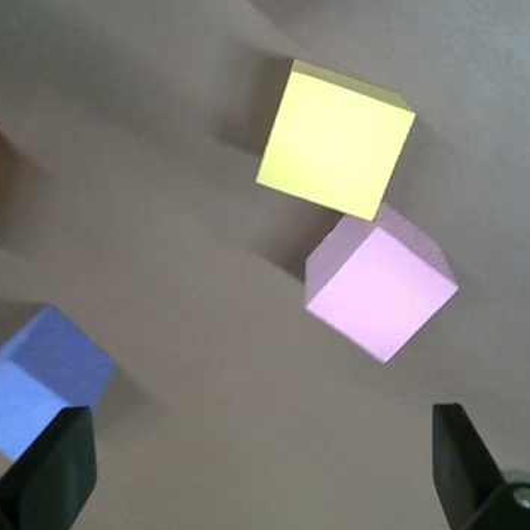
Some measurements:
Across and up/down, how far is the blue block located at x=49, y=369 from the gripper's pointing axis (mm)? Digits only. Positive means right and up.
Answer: (-141, -62)
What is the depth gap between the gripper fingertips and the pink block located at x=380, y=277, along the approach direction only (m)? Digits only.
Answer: 0.147
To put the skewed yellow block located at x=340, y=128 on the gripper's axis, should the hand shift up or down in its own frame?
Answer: up
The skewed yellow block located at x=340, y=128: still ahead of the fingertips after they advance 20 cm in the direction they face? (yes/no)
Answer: no
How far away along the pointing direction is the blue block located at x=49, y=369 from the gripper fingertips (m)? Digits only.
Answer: 0.179
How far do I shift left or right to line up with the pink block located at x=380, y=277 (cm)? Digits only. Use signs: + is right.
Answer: 5.4
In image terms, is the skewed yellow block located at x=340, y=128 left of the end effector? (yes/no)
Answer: no
